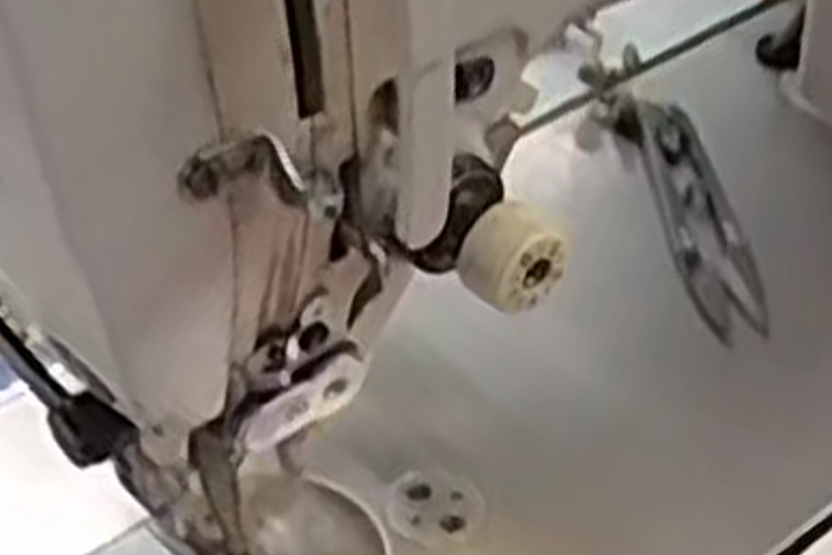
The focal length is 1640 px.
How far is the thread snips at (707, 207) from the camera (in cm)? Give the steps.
Endpoints: (636, 103), (730, 341)
True size ≈ 8.0 cm
Size in pixels = sqrt((730 - 636)^2 + (341 - 103)^2) = 256 px
Depth = focal length * true size / size in pixels = 1640 * 8.0 / 256 = 51.2 cm
